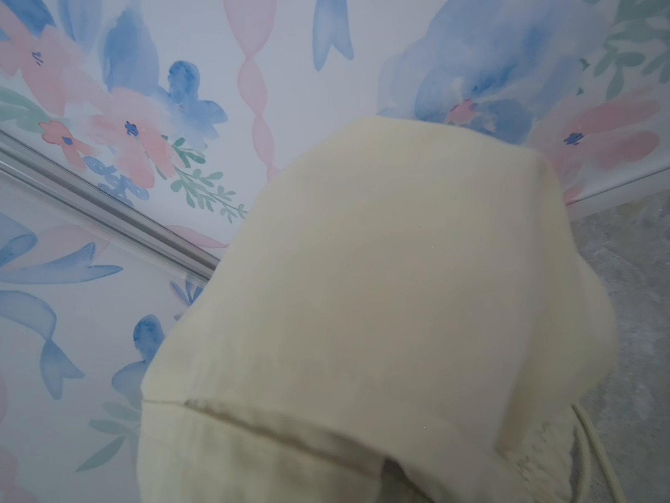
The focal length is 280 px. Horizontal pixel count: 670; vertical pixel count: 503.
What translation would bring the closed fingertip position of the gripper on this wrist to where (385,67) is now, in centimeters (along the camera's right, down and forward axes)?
(4.9, -18.9, 13.8)

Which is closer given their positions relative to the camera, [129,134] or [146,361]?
[129,134]

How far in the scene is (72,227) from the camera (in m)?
0.32

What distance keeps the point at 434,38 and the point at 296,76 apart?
0.351 feet

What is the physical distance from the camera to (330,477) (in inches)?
2.47

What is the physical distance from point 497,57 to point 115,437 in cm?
50.6

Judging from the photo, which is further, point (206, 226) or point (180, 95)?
point (206, 226)

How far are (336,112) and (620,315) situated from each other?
27.2cm

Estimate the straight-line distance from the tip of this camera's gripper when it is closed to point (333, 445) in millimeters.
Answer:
30

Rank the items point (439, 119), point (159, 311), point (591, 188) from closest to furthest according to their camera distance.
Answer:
point (439, 119), point (591, 188), point (159, 311)

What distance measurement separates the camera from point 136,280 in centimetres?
36.2

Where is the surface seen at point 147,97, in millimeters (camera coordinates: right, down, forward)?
(-178, -137, 250)

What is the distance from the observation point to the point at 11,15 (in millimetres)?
203

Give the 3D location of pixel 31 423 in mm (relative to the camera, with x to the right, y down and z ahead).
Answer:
(-302, 160, 245)

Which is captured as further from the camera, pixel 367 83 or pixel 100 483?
pixel 100 483

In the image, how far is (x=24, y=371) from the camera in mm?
251

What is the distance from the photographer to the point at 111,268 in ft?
1.12

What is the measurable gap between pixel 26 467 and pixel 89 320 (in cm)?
13.6

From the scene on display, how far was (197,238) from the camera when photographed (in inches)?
15.94

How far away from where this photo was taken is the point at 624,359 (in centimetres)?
22.7

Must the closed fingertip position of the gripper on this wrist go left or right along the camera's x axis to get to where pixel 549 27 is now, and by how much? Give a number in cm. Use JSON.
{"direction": "right", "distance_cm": 15.5}

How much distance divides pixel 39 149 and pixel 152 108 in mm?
170

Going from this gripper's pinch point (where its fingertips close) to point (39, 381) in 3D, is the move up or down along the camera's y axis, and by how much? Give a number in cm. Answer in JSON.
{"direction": "down", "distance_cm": 7.3}

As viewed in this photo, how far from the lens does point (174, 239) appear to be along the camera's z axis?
0.39 metres

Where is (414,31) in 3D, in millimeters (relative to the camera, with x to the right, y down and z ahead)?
(56, -149, 213)

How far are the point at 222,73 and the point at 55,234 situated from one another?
11.05 inches

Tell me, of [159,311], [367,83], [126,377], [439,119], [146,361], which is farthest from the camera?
[159,311]
